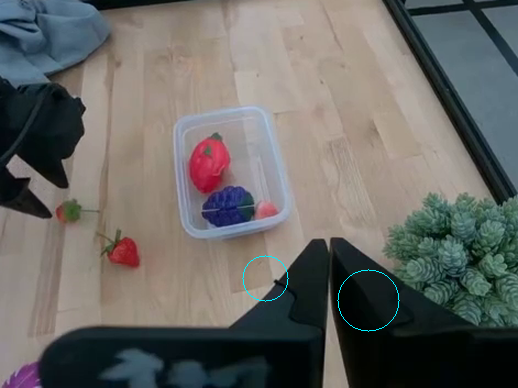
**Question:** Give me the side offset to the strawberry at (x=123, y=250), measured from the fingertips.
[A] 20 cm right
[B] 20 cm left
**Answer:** [B] 20 cm left

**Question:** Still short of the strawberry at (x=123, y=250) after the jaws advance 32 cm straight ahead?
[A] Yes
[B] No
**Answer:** [B] No

